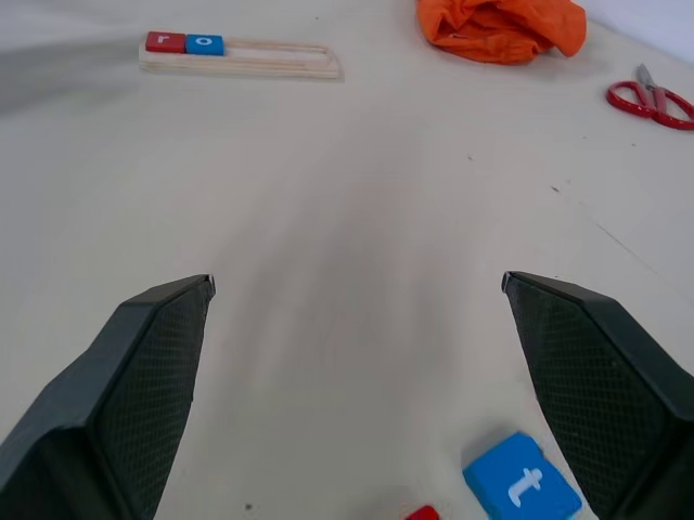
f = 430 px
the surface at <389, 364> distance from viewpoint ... 19.1 cm
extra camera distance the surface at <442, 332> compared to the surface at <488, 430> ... 3.3 cm
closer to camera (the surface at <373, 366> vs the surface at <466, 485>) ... the surface at <466, 485>
